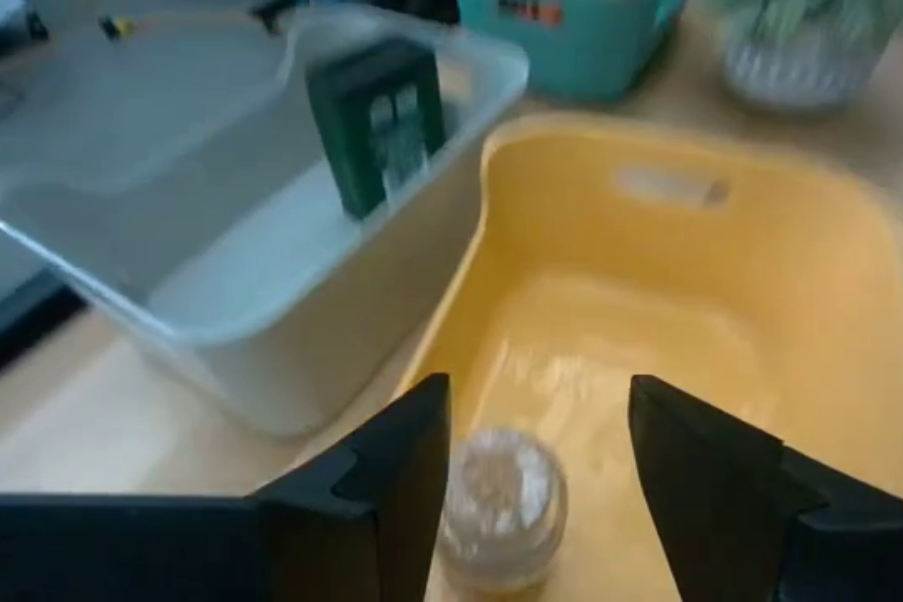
closest to fingertips between the pale grey bin at (253, 251) and the dark green tin at (378, 122): the dark green tin
